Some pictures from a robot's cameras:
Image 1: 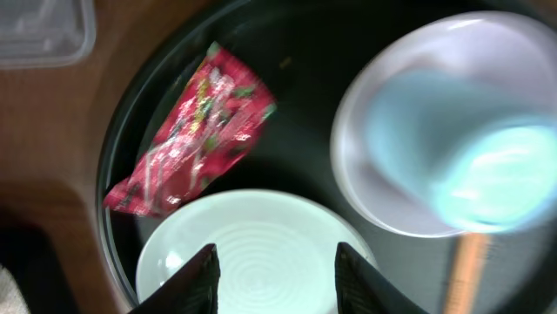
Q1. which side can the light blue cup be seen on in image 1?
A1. right

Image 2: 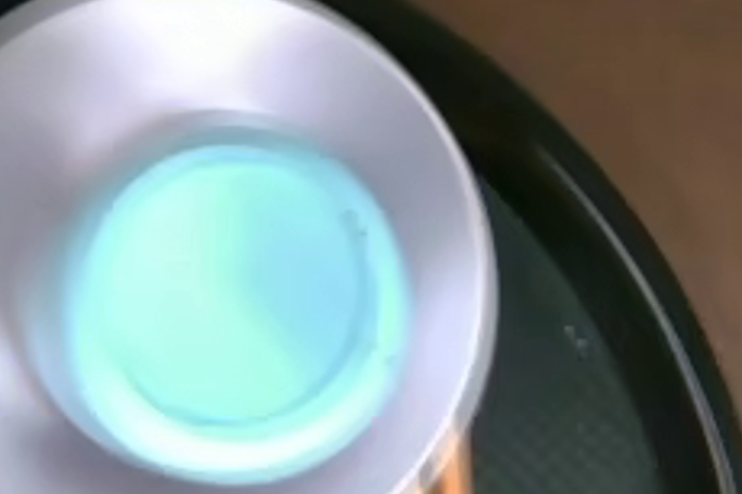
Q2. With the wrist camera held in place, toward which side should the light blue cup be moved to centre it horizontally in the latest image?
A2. right

